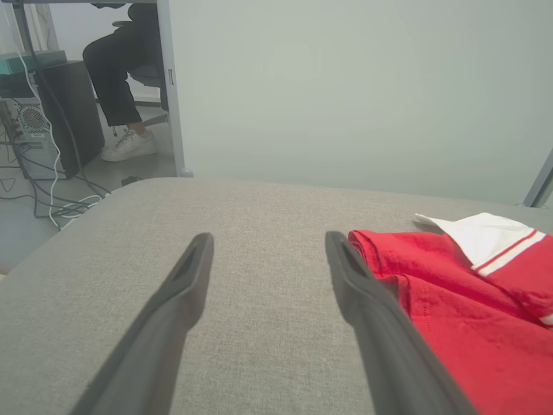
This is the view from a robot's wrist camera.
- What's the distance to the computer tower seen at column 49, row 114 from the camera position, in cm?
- I'd say 114.6 centimeters.
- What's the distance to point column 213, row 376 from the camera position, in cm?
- I'd say 19.8 centimeters.
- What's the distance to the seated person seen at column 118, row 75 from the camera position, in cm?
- I'd say 145.0 centimeters.
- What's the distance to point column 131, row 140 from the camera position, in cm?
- I'd say 160.7 centimeters.
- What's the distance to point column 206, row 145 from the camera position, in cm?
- I'd say 80.8 centimeters.
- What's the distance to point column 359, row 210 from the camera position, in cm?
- I'd say 40.9 centimeters.
